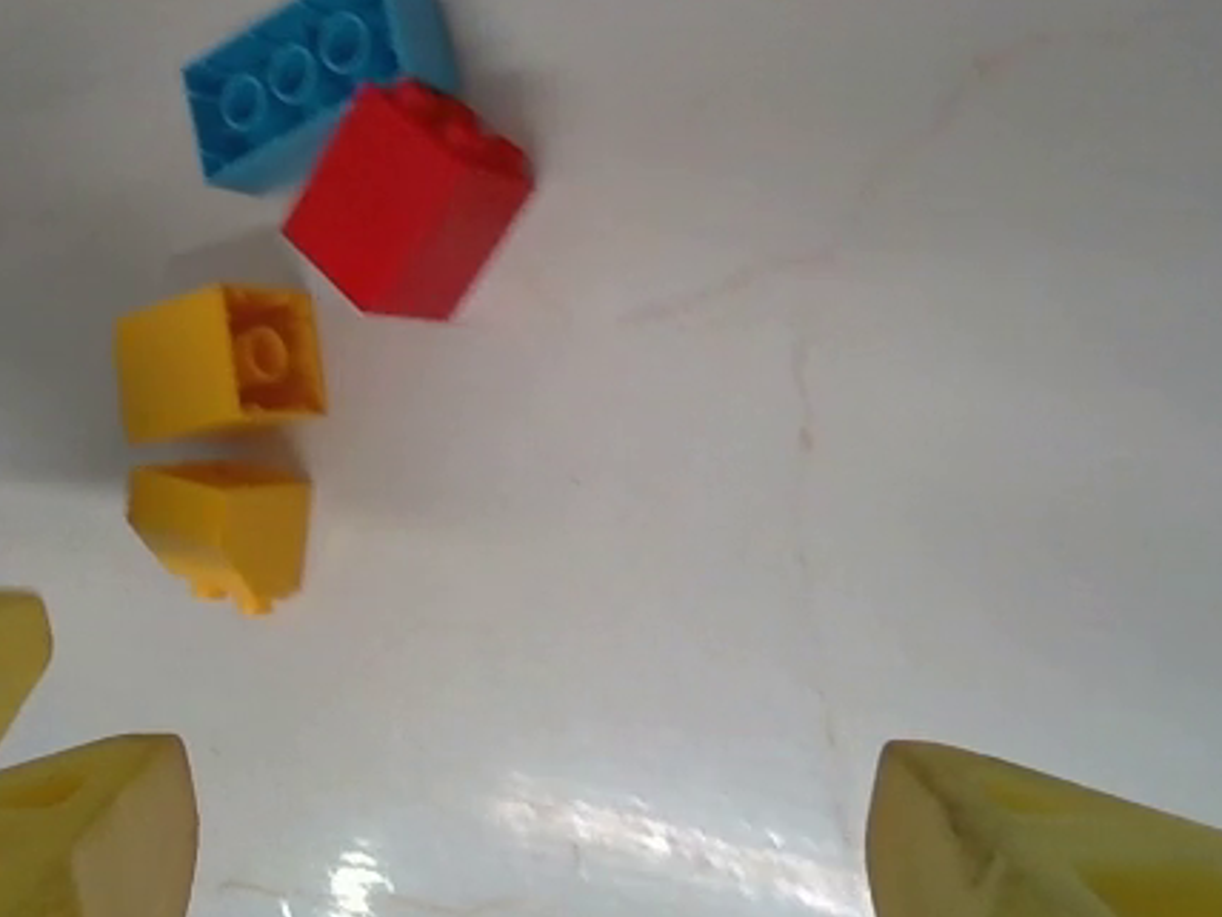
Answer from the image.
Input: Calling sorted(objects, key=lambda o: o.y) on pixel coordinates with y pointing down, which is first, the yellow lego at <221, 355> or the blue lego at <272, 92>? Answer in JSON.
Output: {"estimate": "the blue lego"}
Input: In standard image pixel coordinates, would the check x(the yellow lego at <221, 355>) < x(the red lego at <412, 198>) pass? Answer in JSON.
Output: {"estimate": "yes"}
